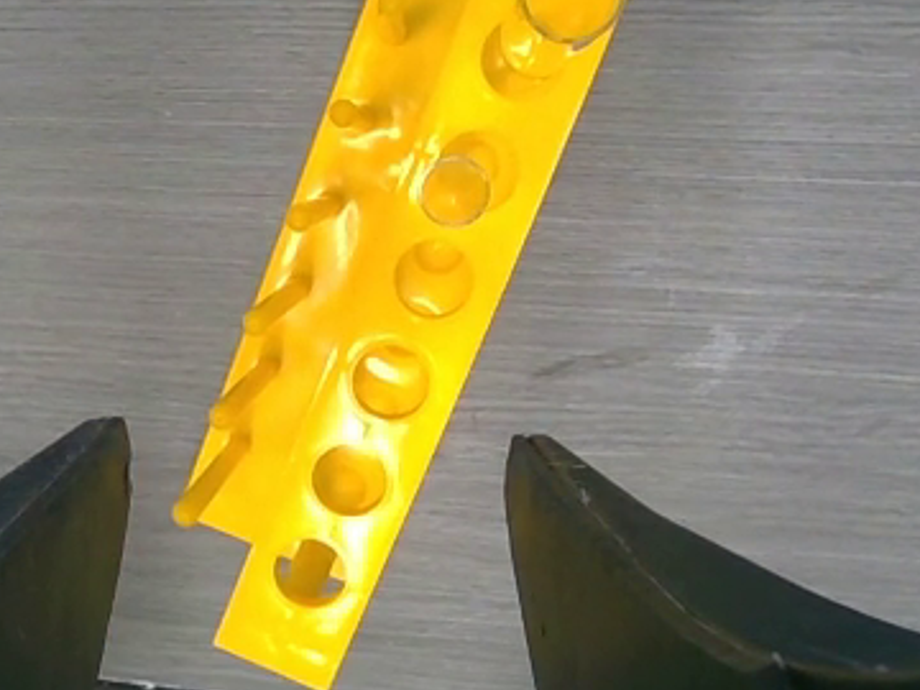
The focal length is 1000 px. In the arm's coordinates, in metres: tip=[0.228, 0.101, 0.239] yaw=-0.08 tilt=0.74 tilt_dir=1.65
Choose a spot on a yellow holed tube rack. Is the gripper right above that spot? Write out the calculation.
Yellow holed tube rack: at (476, 49)
Spot straight below the gripper: (392, 325)
Gap right in the picture ≈ 0.021 m
Gap up in the picture ≈ 0.075 m
Picture right, in the arm's axes = (cos(yaw), sin(yaw)) = (cos(-0.08), sin(-0.08)) = (0.997, -0.080)
Picture up, in the arm's axes = (-sin(yaw), cos(yaw)) = (0.080, 0.997)
Move = gap right × picture right + gap up × picture up = 0.021 × (0.997, -0.080) + 0.075 × (0.080, 0.997) = (0.027, 0.073) m
Target = tip + move = (0.228, 0.101) + (0.027, 0.073) = (0.255, 0.174) m
Distance to move = √(0.027² + 0.073²) = 0.078 m
Lined up (within 0.02 m)? 0.078 ≥ 0.02, so no
